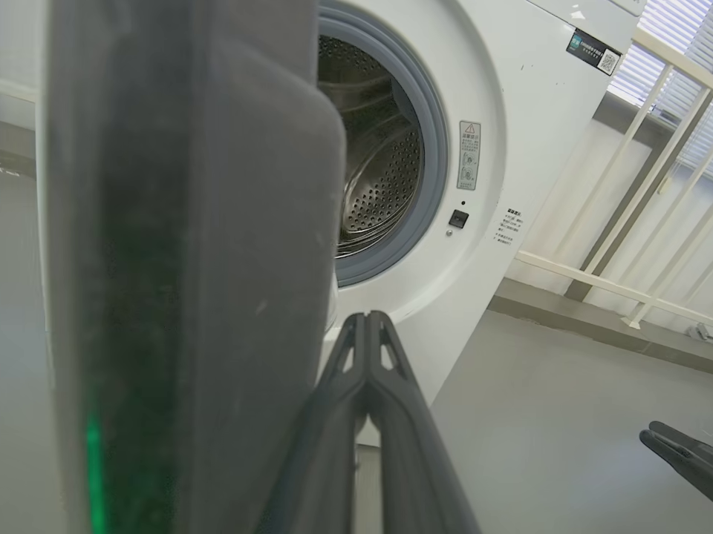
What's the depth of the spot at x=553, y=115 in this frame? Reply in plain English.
It's roughly 41 cm from the lens.
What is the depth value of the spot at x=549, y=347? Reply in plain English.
Close to 127 cm.
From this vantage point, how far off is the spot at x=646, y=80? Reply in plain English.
The spot at x=646, y=80 sits about 111 cm away.
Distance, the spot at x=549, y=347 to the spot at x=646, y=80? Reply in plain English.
About 95 cm.
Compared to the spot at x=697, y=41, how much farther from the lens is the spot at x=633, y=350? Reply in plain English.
by 38 cm
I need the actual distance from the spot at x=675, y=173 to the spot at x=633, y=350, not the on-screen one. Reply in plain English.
It's about 72 cm.
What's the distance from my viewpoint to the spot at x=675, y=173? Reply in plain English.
Around 127 cm.
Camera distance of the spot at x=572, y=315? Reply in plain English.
Maybe 144 cm.
